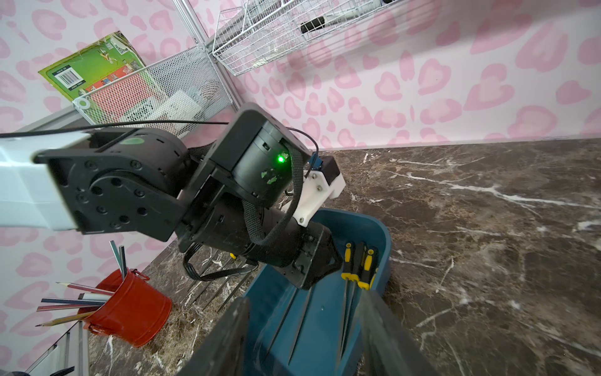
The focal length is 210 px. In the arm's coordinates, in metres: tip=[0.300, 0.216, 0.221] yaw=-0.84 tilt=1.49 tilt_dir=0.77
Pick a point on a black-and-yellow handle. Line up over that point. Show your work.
Black-and-yellow handle: at (349, 247)
Where the gripper would land: below the image
Gap right in the image ≈ 0.002 m
Gap up in the image ≈ 0.191 m
Image right, in the arm's axes = (cos(yaw), sin(yaw)) = (cos(-0.84), sin(-0.84)) = (0.667, -0.745)
Image up, in the arm's axes = (-sin(yaw), cos(yaw)) = (0.745, 0.667)
Move = gap right · image right + gap up · image up = 0.002 · (0.667, -0.745) + 0.191 · (0.745, 0.667) = (0.144, 0.126) m
New position = tip + move = (0.300, 0.216) + (0.144, 0.126) = (0.444, 0.342) m
Distance to move = √(0.144² + 0.126²) = 0.191 m
Lined up before the move (within 0.02 m)? 0.191 ≥ 0.02, so no
